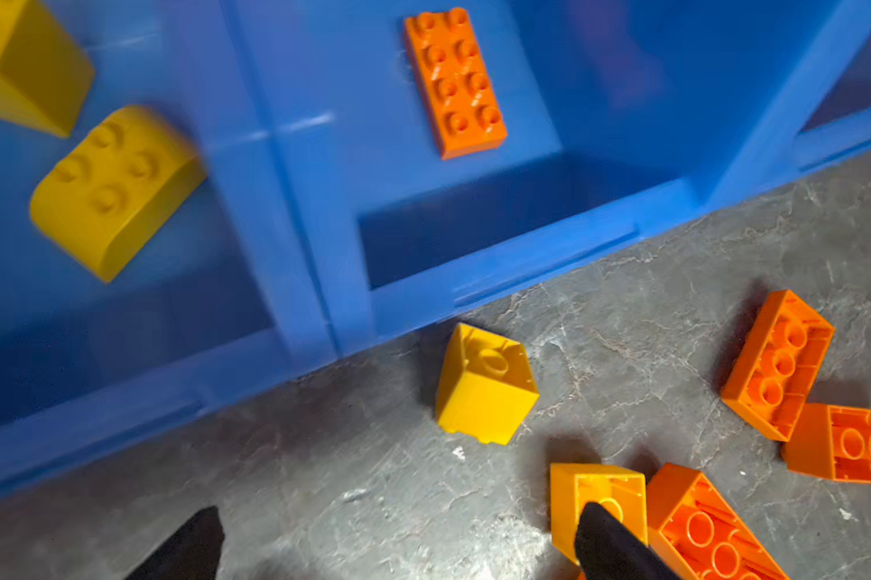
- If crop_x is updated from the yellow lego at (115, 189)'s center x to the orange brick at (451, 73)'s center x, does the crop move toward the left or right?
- Right.
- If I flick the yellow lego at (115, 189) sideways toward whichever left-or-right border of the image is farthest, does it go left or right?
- Right.
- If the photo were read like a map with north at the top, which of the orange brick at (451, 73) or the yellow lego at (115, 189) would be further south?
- The yellow lego.
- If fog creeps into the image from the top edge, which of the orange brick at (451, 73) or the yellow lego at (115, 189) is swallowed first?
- The orange brick.
